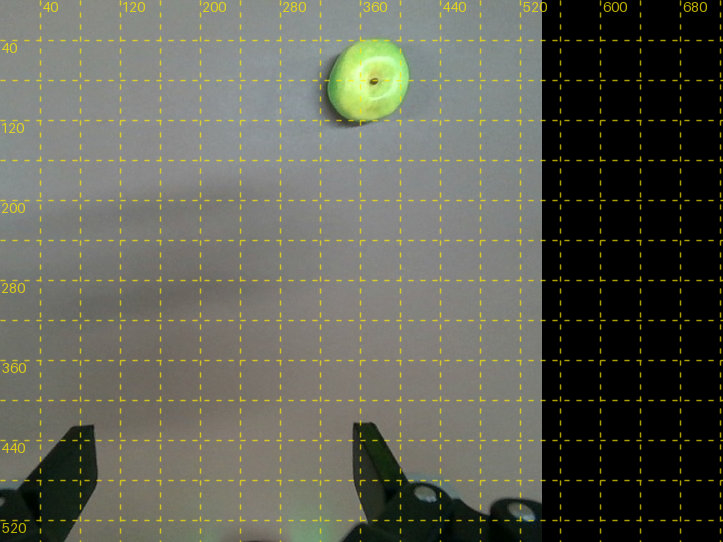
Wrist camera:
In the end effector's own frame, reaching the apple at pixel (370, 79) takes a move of 0.130 m to the right, 0.220 m up and 0.296 m forward.
